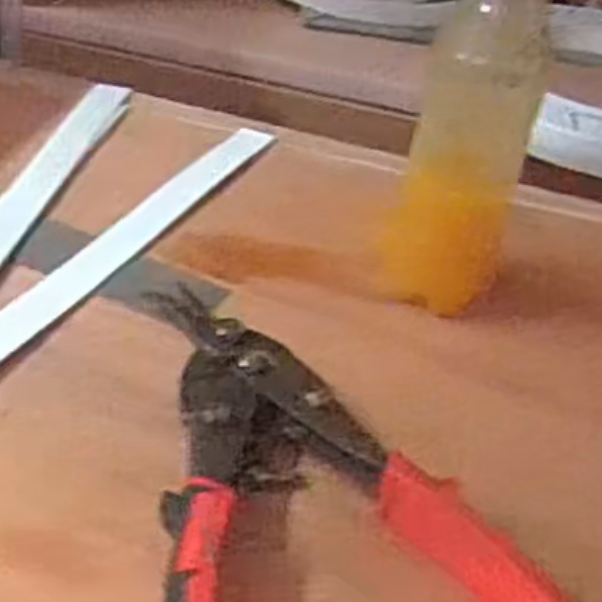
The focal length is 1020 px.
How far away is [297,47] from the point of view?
92.5 centimetres

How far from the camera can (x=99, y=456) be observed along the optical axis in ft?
1.25

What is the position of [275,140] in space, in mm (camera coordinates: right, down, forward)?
(-16, -95, 602)

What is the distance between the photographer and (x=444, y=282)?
18.68 inches

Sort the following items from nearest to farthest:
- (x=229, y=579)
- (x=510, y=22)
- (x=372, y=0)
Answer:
(x=229, y=579) < (x=510, y=22) < (x=372, y=0)

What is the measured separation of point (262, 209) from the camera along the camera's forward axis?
1.768ft

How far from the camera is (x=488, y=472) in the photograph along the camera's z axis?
425 millimetres

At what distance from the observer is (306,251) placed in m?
0.51

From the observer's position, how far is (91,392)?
0.41m

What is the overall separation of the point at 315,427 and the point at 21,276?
0.17 meters

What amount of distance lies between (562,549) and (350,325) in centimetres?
14.1

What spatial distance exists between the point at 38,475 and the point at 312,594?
10.9cm

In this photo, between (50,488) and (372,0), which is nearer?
(50,488)

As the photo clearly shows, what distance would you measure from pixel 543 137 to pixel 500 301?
269 mm

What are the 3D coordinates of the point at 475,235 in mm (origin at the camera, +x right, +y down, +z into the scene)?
(78, -29, 462)

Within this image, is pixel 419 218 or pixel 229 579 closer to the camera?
pixel 229 579

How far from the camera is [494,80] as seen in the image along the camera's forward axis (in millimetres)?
424

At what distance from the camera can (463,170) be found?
0.45 meters

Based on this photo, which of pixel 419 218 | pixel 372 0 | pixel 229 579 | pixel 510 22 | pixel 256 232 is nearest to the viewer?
pixel 229 579

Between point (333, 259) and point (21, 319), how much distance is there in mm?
159

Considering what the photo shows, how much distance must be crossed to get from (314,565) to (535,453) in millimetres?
127

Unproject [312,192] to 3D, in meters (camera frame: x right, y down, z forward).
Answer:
(0.006, -0.060, 0.563)
